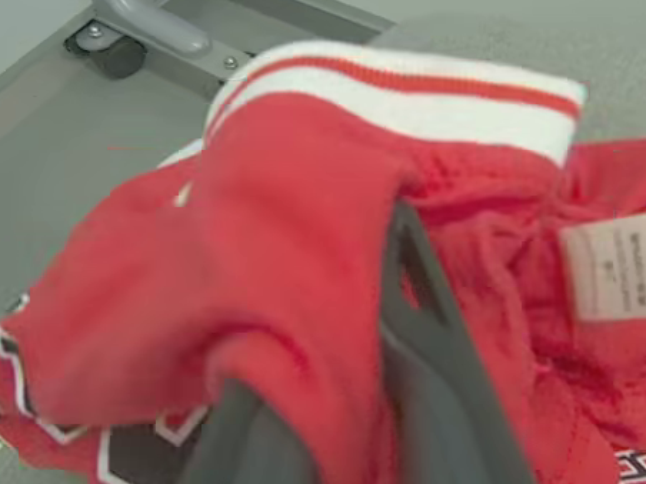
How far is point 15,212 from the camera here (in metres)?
0.74

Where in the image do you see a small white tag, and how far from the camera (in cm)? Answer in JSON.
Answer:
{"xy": [613, 263], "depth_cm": 19.3}

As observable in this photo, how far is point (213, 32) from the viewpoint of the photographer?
869 mm

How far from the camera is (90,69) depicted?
2.844ft

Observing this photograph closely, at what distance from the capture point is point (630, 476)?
0.666ft

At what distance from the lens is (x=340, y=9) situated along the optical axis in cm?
81.6

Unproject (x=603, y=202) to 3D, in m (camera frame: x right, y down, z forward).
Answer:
(0.084, -0.012, 0.206)

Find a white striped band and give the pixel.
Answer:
(412, 99)

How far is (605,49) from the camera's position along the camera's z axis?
351mm

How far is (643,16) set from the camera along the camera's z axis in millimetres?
626

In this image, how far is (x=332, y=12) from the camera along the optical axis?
81.7 centimetres
